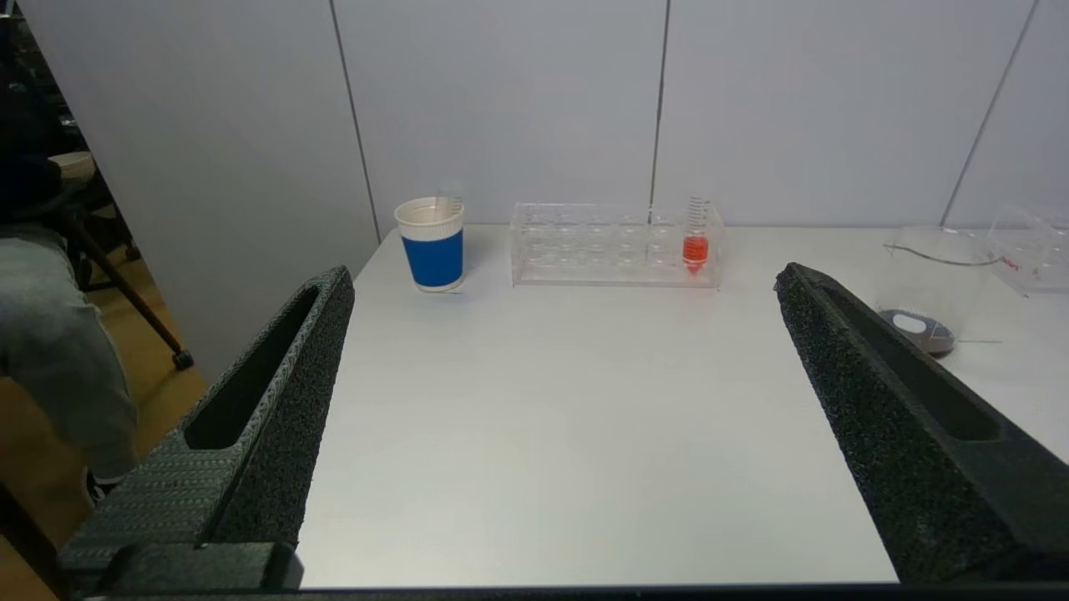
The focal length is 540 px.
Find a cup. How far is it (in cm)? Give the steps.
Position in the image: (432, 234)
Endpoints: (429, 197), (429, 291)
Size in the image = 291 - 197 = 94 px
True size ≈ 11.1 cm
Distance from the camera = focal length · true size / size in the image = 540 · 11.1 / 94 = 63.8 cm
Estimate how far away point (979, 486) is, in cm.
6.7
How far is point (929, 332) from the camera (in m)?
0.49
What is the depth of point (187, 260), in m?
0.93
